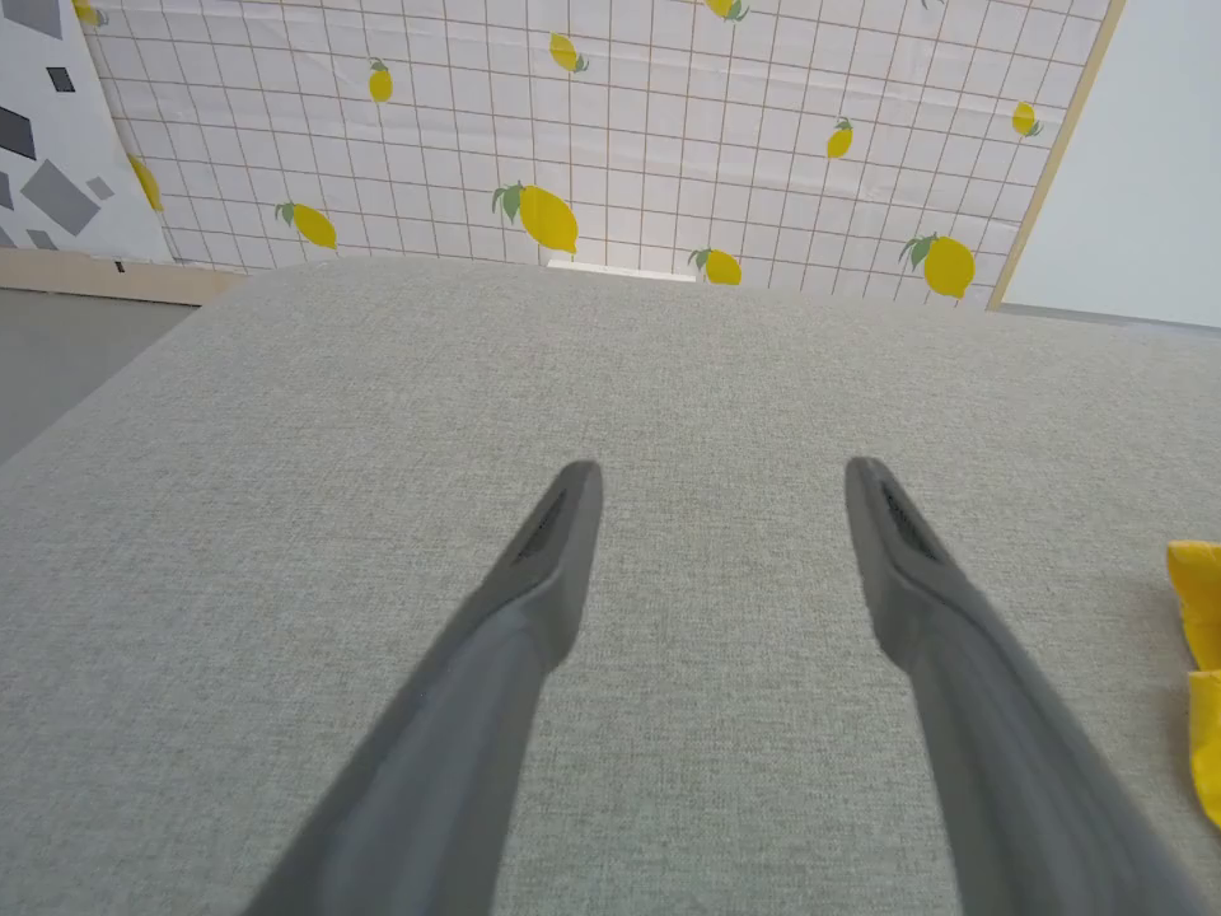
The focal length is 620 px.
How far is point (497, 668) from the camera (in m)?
0.07
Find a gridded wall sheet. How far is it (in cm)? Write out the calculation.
Location: (794, 144)
Opposite edges: (132, 152), (1049, 152)
Span in the image = 1049 - 132 = 917 px
Real span: about 123.8 cm
Depth = focal length * real span / span in the image = 620 * 123.8 / 917 = 83.7 cm
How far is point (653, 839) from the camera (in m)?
0.15
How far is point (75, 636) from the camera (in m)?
0.18
